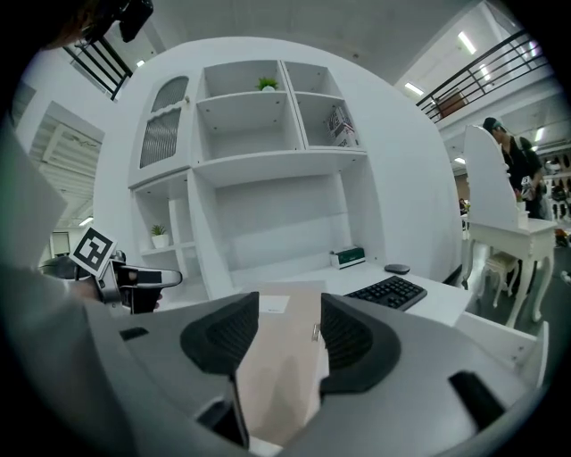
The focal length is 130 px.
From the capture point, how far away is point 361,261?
638mm

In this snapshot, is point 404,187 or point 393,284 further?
point 404,187

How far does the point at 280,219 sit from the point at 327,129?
57.0 cm

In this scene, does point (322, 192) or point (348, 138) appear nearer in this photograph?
point (348, 138)

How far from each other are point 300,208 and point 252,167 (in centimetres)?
34.0

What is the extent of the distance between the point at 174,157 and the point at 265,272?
616 mm

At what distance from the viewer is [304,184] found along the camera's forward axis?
0.727 metres

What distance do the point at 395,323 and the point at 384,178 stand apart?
0.658 meters

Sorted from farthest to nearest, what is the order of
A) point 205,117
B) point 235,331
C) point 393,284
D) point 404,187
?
point 404,187 → point 205,117 → point 393,284 → point 235,331

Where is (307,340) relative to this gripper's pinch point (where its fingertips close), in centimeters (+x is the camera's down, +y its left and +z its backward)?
(11.9, -3.5, -6.4)

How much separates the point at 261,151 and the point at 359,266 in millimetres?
773

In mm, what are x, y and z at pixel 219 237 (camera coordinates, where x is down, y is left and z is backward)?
(44, 312, -567)

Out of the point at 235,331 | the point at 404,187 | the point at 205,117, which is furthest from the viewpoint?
the point at 404,187

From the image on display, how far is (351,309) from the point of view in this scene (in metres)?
0.065

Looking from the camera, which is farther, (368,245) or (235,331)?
(368,245)

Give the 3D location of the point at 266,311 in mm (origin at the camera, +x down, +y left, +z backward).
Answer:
(176, 48, -254)

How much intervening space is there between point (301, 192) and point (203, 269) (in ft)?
1.919

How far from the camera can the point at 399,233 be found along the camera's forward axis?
54.1 cm

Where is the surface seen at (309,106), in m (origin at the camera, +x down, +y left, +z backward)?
(-0.597, -0.098, -0.524)

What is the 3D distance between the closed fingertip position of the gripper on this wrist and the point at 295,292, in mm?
226

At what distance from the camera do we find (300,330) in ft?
0.631

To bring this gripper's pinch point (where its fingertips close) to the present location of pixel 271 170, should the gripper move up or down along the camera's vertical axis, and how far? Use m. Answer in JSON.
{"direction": "up", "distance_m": 0.303}

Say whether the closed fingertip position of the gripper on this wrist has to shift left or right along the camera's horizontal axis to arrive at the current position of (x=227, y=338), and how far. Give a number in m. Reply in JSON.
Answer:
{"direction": "left", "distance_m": 0.027}

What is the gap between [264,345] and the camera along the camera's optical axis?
0.171 metres

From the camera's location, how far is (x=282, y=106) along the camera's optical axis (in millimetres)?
508

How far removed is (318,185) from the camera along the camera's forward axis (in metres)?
0.739

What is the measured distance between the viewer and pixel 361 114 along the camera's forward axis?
0.515 metres
